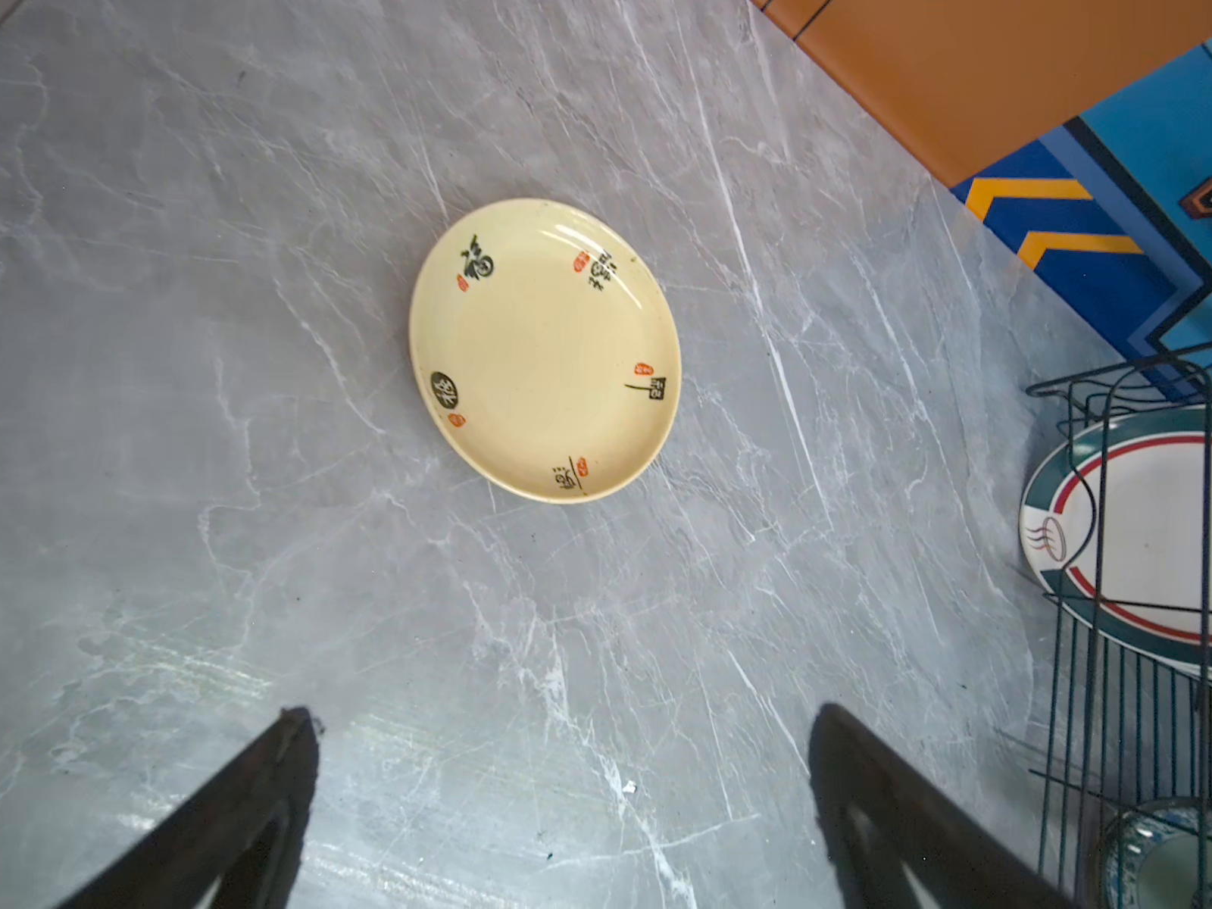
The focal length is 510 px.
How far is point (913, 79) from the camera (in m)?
0.417
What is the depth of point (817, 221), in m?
0.385
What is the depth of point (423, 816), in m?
0.236
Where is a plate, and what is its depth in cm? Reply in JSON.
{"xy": [541, 332], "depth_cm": 28.4}
